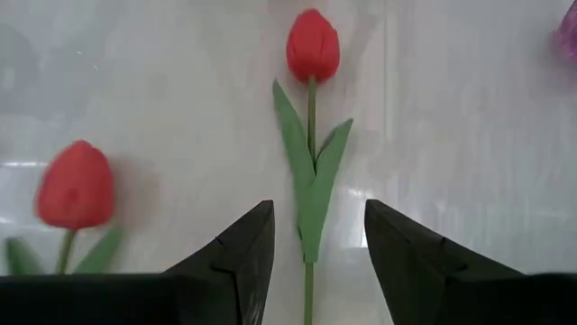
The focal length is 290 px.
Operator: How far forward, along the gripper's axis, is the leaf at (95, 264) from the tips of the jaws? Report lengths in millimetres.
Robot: 34
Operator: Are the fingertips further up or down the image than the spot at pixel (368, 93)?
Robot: down
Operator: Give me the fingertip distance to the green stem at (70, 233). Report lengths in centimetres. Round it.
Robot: 14
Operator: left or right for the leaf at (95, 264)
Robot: left
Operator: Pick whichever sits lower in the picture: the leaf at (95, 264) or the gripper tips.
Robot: the leaf at (95, 264)
